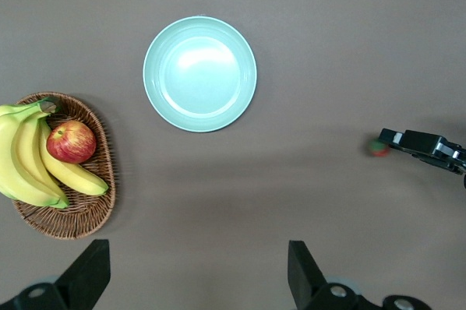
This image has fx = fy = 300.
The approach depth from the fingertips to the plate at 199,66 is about 39cm.
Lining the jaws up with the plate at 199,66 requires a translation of 2cm to the left and 15cm up.
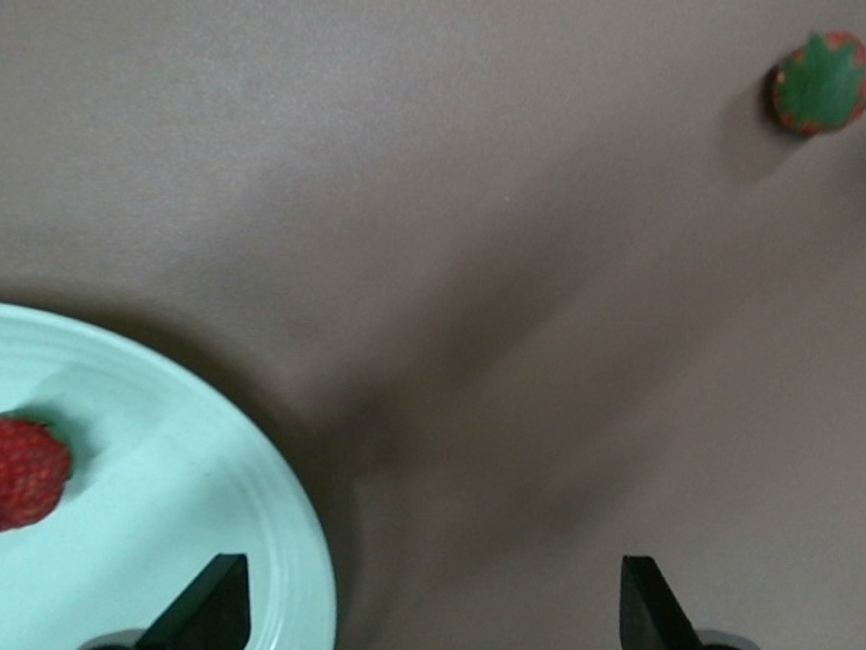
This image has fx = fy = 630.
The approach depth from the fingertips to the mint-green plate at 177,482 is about 4cm.
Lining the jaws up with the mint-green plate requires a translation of 9cm to the left and 1cm up.
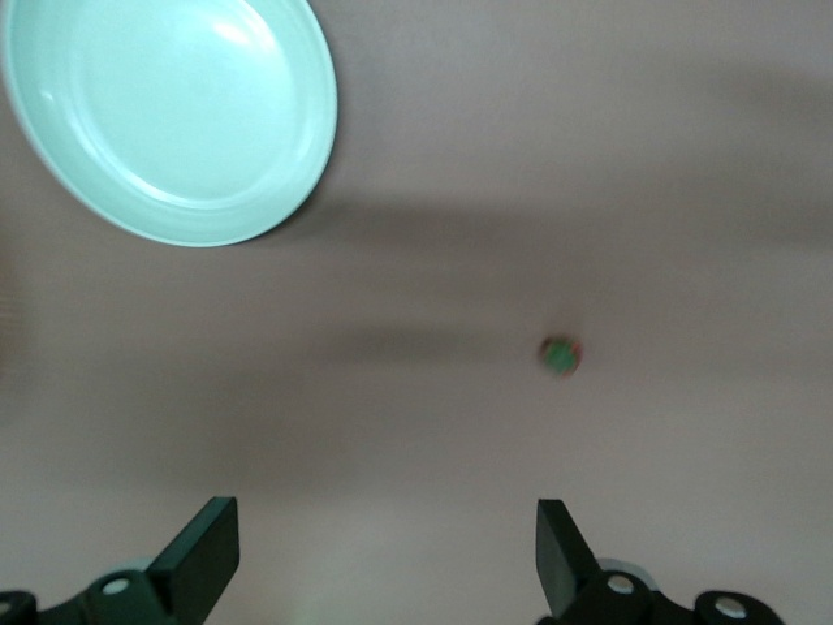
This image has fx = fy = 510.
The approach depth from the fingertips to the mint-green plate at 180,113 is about 19cm.
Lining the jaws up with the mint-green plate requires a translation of 15cm to the left and 18cm up.
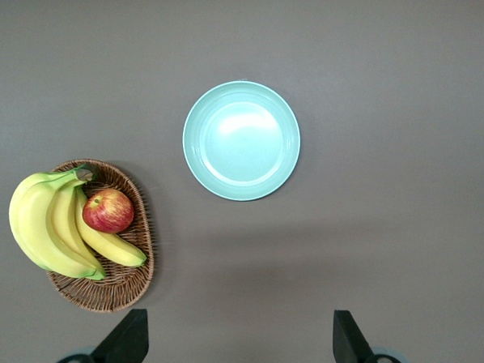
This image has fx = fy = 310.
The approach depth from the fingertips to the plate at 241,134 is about 39cm.
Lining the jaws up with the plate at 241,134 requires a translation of 2cm to the left and 14cm up.
